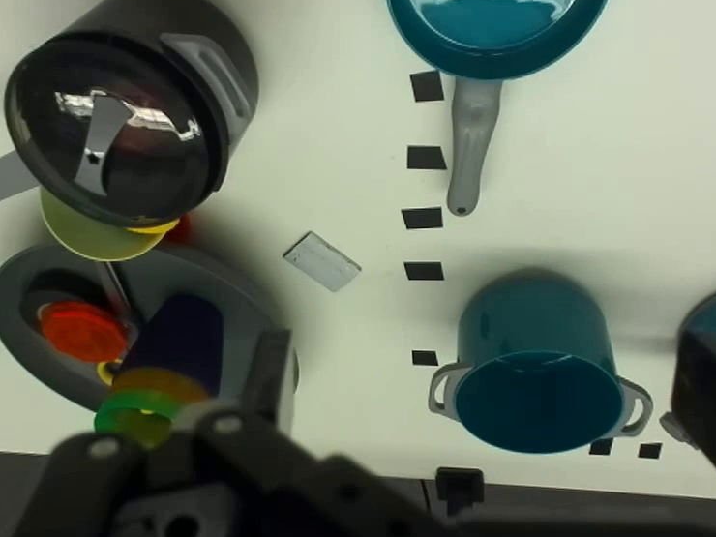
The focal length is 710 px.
<question>Of the surface at (422, 243) and the surface at (537, 106), which sits deeper in the scene?</question>
<answer>the surface at (422, 243)</answer>
<question>Q: distance between the surface at (711, 51) and the surface at (42, 488)? Answer in m. Round it.</question>
<answer>0.41 m</answer>
<question>the depth at the surface at (42, 488)? Answer in m. Round it.</question>
<answer>0.10 m</answer>
<question>Checking: how far is the surface at (586, 400) from the surface at (422, 243)? Answer in m. Round it.</question>
<answer>0.17 m</answer>
<question>How far does the surface at (586, 400) lie from the point of view of this shot? Answer in m. Round it.</question>
<answer>0.53 m</answer>
<question>I'd like the distance from the camera to the surface at (204, 25). Answer in m. Round it.</question>
<answer>0.38 m</answer>
<question>which one is more distant the surface at (408, 222) or the surface at (711, 51)</question>
<answer>the surface at (408, 222)</answer>
